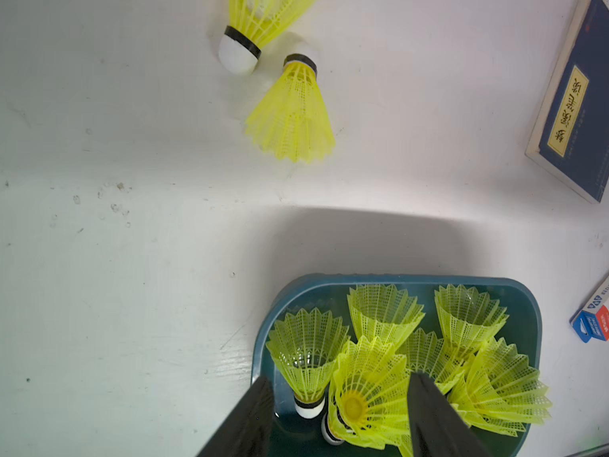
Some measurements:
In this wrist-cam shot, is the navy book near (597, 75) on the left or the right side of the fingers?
right

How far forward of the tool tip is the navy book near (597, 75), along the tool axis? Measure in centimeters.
29.2

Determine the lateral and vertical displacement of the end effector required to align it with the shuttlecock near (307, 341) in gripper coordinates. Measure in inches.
1.2 to the left, 3.1 down

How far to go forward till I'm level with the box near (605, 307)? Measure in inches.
7.8

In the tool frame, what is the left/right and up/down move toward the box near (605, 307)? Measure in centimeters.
32.6 to the right, 13.8 down

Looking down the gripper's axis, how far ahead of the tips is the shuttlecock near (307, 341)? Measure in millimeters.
92

